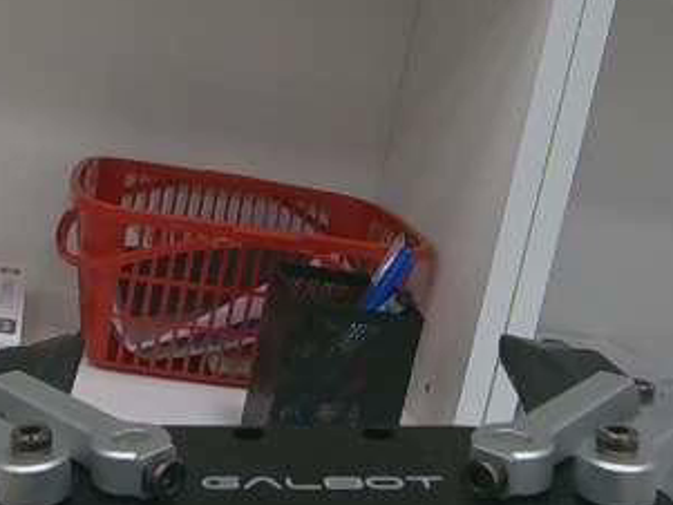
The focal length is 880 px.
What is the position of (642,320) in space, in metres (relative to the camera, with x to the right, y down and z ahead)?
(0.284, 0.061, 0.862)

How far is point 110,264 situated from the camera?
1.781ft

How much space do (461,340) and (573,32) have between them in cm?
20.0

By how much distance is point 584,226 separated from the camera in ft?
2.69

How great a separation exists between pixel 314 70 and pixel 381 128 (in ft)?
0.26

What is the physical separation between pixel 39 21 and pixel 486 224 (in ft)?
1.24

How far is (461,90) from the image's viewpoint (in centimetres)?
61.5

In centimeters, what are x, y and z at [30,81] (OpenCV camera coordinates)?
(-24.4, -13.5, 66.6)

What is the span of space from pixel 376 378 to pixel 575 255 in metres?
0.41

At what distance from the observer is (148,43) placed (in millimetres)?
680

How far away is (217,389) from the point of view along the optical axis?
23.47 inches

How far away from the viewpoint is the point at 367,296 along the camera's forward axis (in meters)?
0.52

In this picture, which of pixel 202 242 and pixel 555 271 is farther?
pixel 555 271

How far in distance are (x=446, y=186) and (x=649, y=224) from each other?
0.30m

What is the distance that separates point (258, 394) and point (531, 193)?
0.20 meters

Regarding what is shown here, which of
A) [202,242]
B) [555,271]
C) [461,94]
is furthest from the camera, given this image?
[555,271]

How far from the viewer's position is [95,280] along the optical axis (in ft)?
1.82

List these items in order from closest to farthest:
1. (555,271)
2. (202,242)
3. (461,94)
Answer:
(202,242) → (461,94) → (555,271)

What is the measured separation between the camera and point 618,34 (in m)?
0.77

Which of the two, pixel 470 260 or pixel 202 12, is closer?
pixel 470 260

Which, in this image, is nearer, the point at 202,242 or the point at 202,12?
the point at 202,242

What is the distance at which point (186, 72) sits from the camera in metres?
0.69

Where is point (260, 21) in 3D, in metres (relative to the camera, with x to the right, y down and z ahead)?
(-0.062, -0.189, 0.697)
